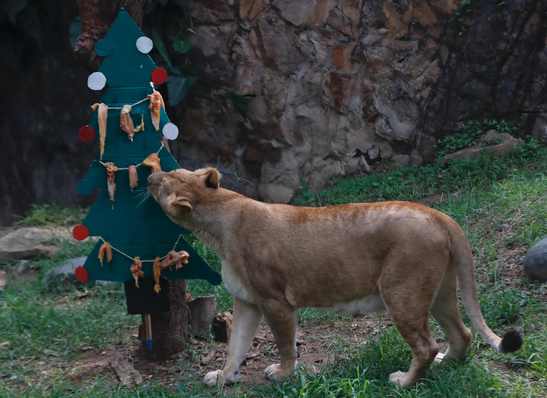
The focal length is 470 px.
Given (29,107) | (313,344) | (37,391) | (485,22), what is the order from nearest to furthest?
(37,391)
(313,344)
(485,22)
(29,107)

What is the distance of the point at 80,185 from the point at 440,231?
2.69 m

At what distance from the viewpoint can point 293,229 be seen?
3625 mm

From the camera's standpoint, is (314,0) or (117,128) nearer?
(117,128)

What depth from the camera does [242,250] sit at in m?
3.60

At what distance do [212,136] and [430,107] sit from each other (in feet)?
11.6

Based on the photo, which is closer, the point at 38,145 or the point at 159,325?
the point at 159,325

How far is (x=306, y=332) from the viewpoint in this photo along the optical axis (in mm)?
4723

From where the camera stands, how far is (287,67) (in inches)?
299

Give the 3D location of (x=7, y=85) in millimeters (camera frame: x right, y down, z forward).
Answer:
(-5049, -2156, 8969)

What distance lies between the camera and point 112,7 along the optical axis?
13.7 feet

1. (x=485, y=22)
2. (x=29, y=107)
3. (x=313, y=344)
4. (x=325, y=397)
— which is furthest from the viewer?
(x=29, y=107)

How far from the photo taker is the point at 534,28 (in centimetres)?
667

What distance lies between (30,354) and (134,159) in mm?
2353

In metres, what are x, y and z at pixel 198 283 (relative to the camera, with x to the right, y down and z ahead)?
(-0.90, 1.01, 5.69)

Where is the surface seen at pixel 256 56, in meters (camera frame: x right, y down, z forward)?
(-0.28, -2.31, 7.66)

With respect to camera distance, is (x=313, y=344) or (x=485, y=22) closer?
(x=313, y=344)

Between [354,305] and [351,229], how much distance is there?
22.6 inches

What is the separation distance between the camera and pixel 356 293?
11.4 ft

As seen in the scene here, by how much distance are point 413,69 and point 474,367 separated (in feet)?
16.4

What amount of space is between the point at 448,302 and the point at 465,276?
31 cm

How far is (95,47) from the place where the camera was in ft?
11.9

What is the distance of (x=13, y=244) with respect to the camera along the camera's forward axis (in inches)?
288
